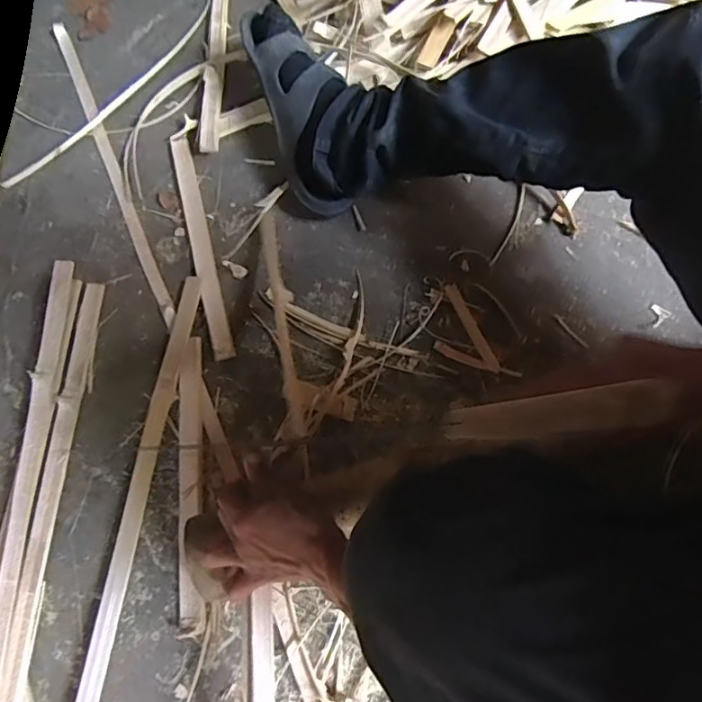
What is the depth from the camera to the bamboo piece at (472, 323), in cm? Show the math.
Edges: (447, 284), (497, 373)
Actual size across the line of sight ≈ 11.2 cm
Size in the image = √((497 − 447)² + (373 − 284)²) = 102 px
Focal length ≈ 540 px
Depth = focal length × actual size ÷ size in the image = 540 × 11.2 ÷ 102 = 59.3 cm
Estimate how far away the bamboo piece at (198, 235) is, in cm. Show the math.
Edges: (178, 139), (224, 359)
Actual size across the line of sight ≈ 26.7 cm
Size in the image = √((224 − 178)² + (359 − 139)²) = 225 px
Depth = focal length × actual size ÷ size in the image = 540 × 26.7 ÷ 225 = 64.1 cm
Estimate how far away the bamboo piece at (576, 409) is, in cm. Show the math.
Edges: (444, 426), (677, 399)
Actual size across the line of sight ≈ 14.0 cm
Size in the image = √((677 − 444)² + (426 − 399)²) = 235 px
Depth = focal length × actual size ÷ size in the image = 540 × 14.0 ÷ 235 = 32.2 cm
